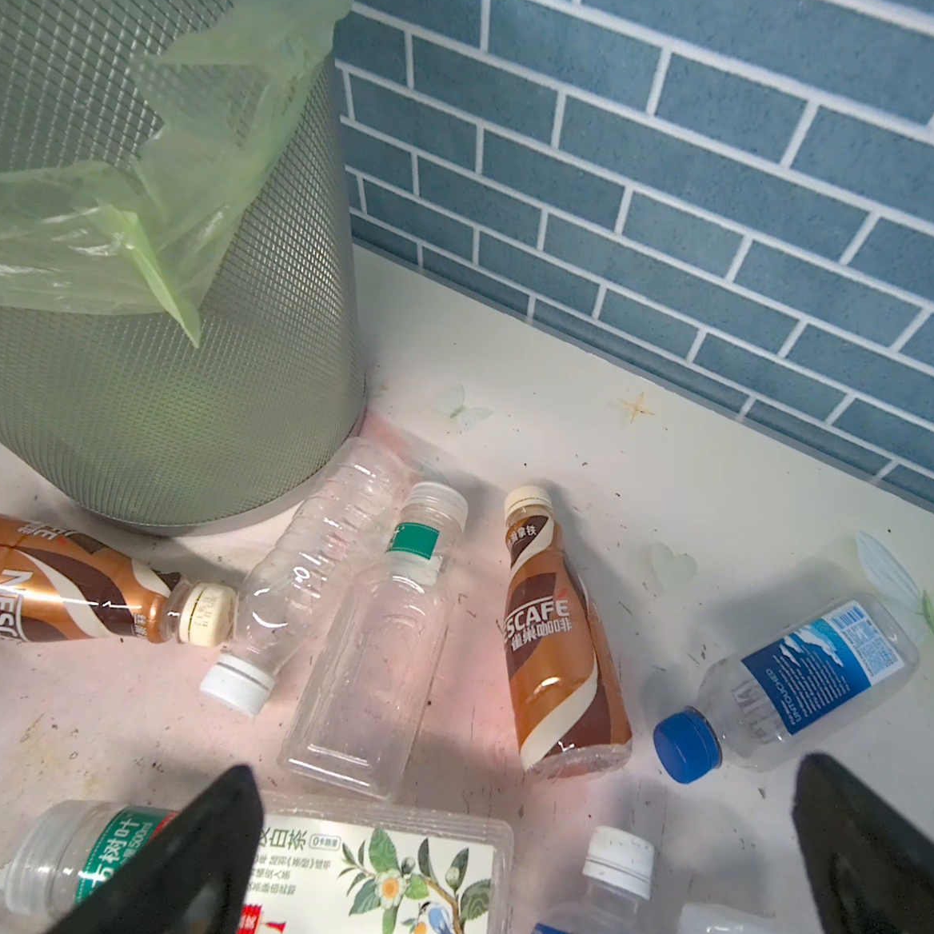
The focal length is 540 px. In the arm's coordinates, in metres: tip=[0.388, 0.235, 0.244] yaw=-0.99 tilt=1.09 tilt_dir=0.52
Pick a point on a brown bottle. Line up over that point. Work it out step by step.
Brown bottle: at (564, 687)
Spot straight below the gripper: (471, 851)
Gap right in the image ≈ 0.044 m
Gap up in the image ≈ 0.065 m
Image right, in the arm's axes = (cos(yaw), sin(yaw)) = (cos(-0.99), sin(-0.99)) = (0.549, -0.836)
Image up, in the arm's axes = (-sin(yaw), cos(yaw)) = (0.836, 0.549)
Move = gap right · image right + gap up · image up = 0.044 · (0.549, -0.836) + 0.065 · (0.836, 0.549) = (0.078, -0.001) m
Goal = tip + move = (0.388, 0.235) + (0.078, -0.001) = (0.466, 0.234) m
Length of the move = √(0.078² + (-0.001)²) = 0.078 m
Already lined up (within 0.02 m)? 0.078 ≥ 0.02, so no
